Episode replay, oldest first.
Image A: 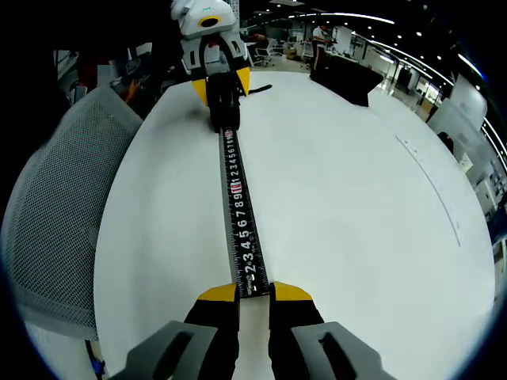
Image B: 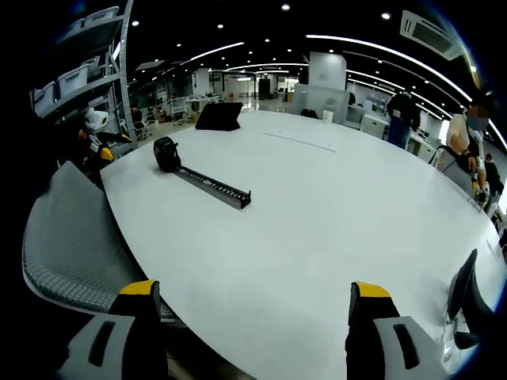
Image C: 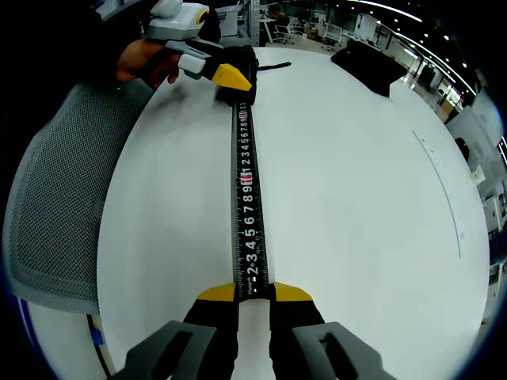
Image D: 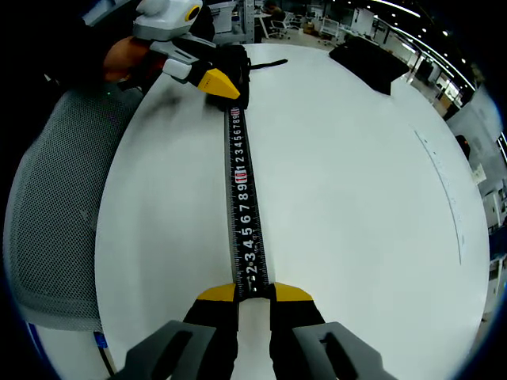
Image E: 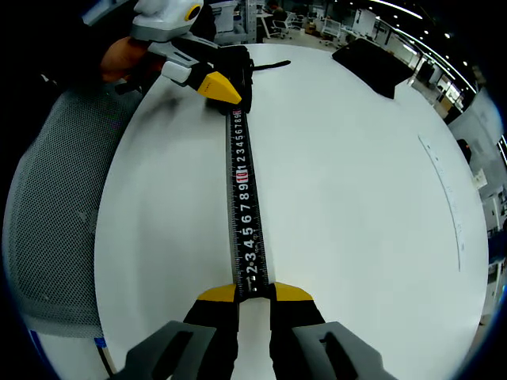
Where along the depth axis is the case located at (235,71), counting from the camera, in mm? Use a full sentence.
Looking through the camera, the case located at (235,71) is about 162 mm away.

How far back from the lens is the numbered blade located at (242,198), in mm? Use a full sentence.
Judging by eye, the numbered blade located at (242,198) is 129 mm from the camera.

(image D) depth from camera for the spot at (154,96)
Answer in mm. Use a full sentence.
Seen from the camera, the spot at (154,96) lies at a depth of 244 mm.

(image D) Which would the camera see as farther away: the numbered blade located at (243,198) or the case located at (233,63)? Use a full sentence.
Comparing the case located at (233,63) and the numbered blade located at (243,198), the more distant object is the case.

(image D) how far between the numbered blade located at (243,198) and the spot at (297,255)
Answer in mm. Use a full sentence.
The real-world distance between the numbered blade located at (243,198) and the spot at (297,255) is approximately 67 mm.

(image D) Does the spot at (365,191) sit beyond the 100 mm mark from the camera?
Yes.

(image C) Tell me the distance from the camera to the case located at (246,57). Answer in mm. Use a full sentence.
Judging by eye, the case located at (246,57) is 171 mm from the camera.

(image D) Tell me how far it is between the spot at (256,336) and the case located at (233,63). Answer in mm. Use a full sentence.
From the spot at (256,336) to the case located at (233,63) it is 293 mm.

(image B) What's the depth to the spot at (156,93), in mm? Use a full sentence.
From where the picture was taken, the spot at (156,93) is about 3895 mm away.

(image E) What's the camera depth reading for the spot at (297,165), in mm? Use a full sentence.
The estimated depth of the spot at (297,165) from the camera is 168 mm.

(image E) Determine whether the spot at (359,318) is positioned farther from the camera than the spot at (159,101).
No.

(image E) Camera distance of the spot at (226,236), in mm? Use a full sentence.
The distance between the lens and the spot at (226,236) is 141 mm.

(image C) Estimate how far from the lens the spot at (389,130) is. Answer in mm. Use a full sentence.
The camera is separated from the spot at (389,130) by 202 mm.

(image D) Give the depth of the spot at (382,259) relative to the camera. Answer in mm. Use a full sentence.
The camera depth at the spot at (382,259) is 129 mm.

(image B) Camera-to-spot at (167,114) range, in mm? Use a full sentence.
Judging by eye, the spot at (167,114) is 3864 mm from the camera.

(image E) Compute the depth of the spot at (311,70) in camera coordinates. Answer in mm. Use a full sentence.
The spot at (311,70) appears at a camera distance of 249 mm.

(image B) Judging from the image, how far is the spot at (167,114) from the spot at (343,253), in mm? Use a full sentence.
distance from the spot at (167,114) to the spot at (343,253) is roughly 5140 mm

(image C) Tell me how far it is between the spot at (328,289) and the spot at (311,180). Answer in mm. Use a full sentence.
As the crow flies, the spot at (328,289) to the spot at (311,180) is 108 mm.

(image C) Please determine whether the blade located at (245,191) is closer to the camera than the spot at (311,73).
Yes.

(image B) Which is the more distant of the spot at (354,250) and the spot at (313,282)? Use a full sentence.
Between the spot at (354,250) and the spot at (313,282), the one lying at greater depth is the spot at (354,250).

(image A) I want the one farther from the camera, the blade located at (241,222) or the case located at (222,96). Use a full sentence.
In terms of distance to the camera, between the blade located at (241,222) and the case located at (222,96) the larger belongs to the case.

